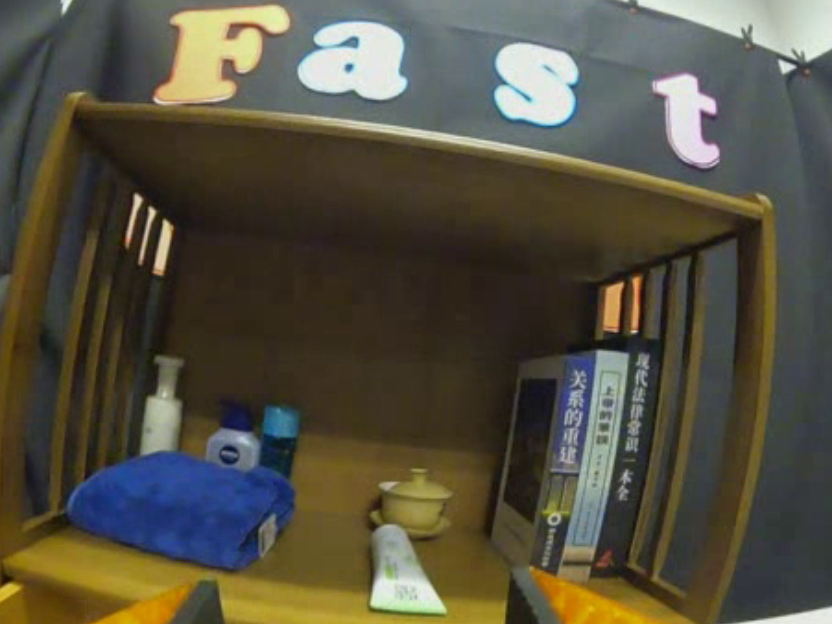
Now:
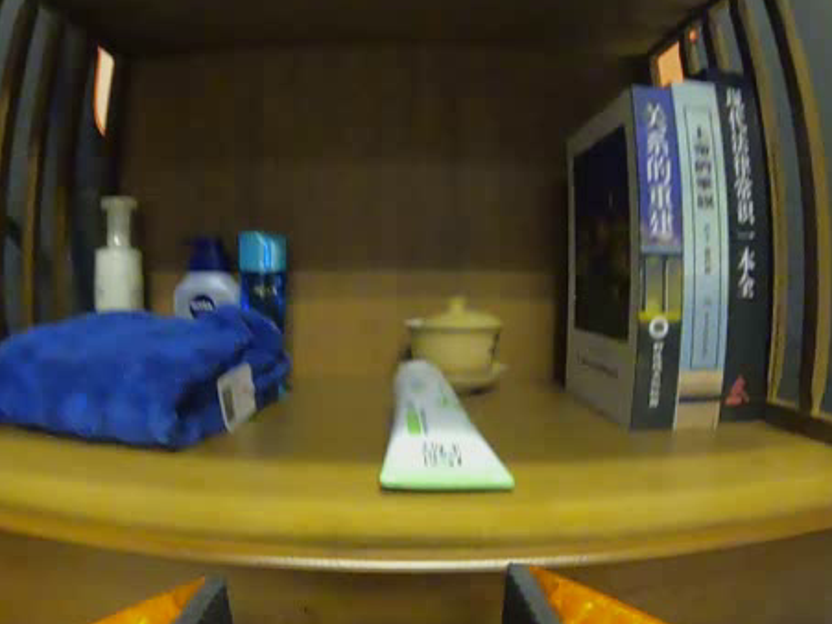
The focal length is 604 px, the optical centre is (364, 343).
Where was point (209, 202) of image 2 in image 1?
[236, 366]
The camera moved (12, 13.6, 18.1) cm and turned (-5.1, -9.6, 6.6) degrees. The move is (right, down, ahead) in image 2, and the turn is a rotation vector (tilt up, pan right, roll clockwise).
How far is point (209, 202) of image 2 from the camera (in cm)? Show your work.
Same point in image 1: (236, 366)
Lens distortion: too large to triangulate
Depth ≈ 56.7 cm
